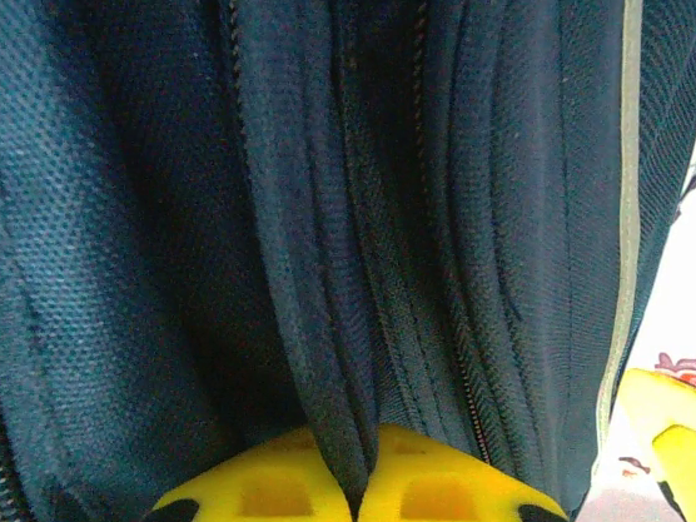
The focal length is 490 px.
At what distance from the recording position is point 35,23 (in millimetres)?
52

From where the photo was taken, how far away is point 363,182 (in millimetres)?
70

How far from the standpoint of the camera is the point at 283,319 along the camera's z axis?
0.216 ft

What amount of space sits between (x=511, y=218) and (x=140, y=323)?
57 mm

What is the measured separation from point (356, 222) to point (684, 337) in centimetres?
80.3

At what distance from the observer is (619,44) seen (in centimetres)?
8.0

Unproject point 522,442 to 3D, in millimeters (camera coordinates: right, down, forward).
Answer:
(35, 36, 97)

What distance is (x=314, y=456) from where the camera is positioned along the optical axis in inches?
2.96

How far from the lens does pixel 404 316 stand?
8.2 cm

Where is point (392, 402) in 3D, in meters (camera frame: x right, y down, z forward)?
(0.008, 0.026, 0.089)

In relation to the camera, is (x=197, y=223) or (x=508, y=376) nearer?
(x=197, y=223)

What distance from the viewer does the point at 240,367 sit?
3.07 inches

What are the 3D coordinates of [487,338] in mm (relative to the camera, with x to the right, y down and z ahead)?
(24, 13, 84)

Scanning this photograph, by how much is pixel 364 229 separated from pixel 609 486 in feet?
2.68

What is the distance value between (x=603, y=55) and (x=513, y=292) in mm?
41

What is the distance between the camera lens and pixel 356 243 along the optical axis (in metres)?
0.07

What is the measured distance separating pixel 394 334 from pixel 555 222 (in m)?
0.03

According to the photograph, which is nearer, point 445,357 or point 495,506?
point 495,506

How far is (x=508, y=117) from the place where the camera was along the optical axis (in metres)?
0.07

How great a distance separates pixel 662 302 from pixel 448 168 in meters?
0.80
